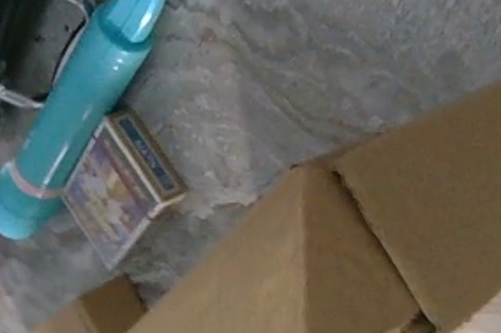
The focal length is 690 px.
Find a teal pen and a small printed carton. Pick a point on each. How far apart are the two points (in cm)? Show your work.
Teal pen: at (82, 101), depth ≈ 36.6 cm
Small printed carton: at (119, 187), depth ≈ 39.3 cm
Difference across the image ≈ 4.6 cm
Depth difference = 39.3 − 36.6 = 2.7 cm
Distance = √(difference across the image² + depth difference²) = √(4.6² + 2.7²) = 5.3 cm
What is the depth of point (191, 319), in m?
0.163
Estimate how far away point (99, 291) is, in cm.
44.0
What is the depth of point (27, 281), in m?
0.567
